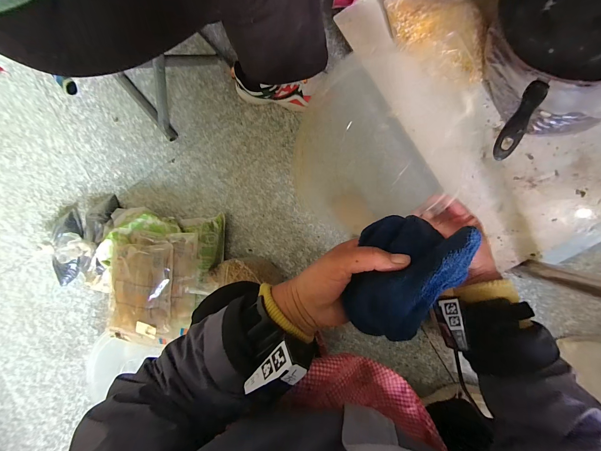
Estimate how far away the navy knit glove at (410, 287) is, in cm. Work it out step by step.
Endpoints: (426, 221), (390, 340)
Real span ~ 10.5 cm
Apparent span = sqrt((426 - 390)**2 + (340 - 221)**2) = 124 px
Focal length ~ 270 px
Distance = focal length * real span / apparent span = 270 * 10.5 / 124 = 22.9 cm
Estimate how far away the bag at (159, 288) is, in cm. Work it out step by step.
Endpoints: (143, 231), (143, 344)
Real span ~ 26.6 cm
Apparent span = 344 - 231 = 113 px
Distance = focal length * real span / apparent span = 270 * 26.6 / 113 = 63.6 cm
